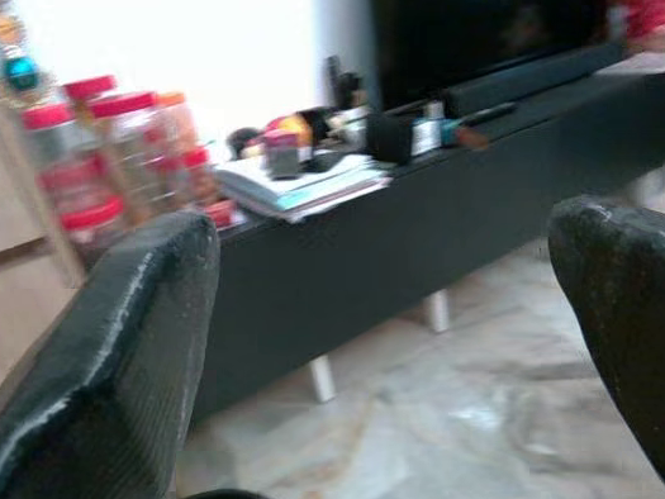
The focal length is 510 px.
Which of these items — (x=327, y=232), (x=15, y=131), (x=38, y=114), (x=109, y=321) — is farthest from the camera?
(x=327, y=232)

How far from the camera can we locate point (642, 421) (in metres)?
0.075

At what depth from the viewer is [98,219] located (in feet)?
2.685

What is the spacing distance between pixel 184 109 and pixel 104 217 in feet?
0.943

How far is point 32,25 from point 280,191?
58.6 centimetres

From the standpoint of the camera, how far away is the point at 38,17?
3.269 feet

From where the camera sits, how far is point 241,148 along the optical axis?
1.193 m

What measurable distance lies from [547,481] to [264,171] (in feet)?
2.668

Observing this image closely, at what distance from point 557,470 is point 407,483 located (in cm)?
29.6

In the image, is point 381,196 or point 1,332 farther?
point 381,196

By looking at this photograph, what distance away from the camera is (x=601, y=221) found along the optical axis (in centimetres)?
8.1

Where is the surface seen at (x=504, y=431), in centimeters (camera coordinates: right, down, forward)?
(37.5, 39.6, 110.3)

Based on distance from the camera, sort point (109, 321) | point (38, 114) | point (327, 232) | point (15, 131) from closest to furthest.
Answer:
point (109, 321) < point (15, 131) < point (38, 114) < point (327, 232)

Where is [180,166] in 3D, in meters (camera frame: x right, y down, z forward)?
(-0.276, -0.151, 0.940)

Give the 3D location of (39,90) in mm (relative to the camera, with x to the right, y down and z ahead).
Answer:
(-568, -308, 1008)

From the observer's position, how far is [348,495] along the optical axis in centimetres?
102.6

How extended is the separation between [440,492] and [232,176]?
74.7cm

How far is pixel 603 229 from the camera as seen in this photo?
0.080 metres

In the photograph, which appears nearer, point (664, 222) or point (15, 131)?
point (664, 222)

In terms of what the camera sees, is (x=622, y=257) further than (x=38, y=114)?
No

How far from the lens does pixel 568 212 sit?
93 mm

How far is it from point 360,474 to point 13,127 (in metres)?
0.888

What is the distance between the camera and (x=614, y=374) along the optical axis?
0.264 feet
